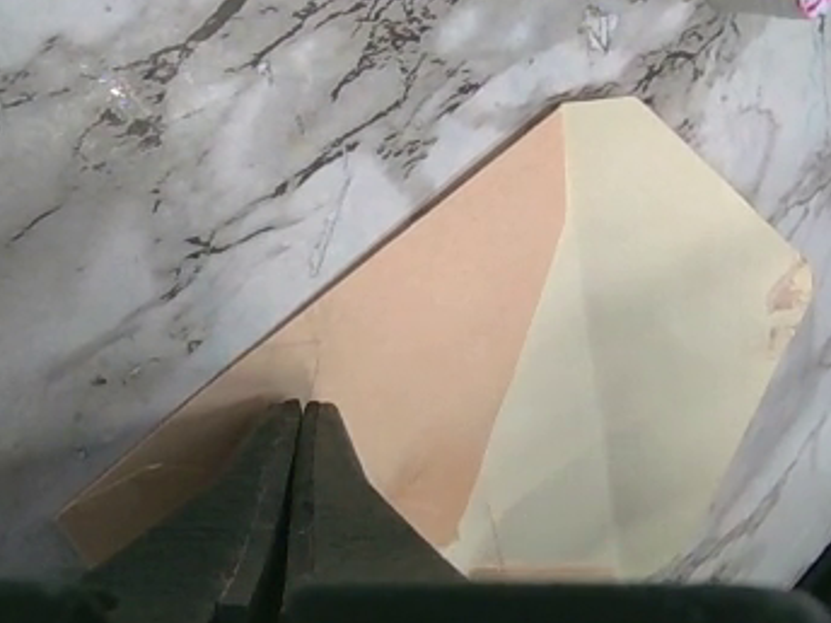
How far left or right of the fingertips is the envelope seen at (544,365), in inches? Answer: From here, 2.0 in right.
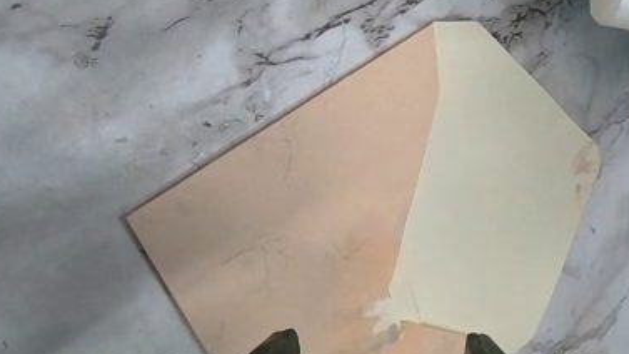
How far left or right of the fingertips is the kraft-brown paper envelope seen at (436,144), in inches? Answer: From here, 0.6 in right.
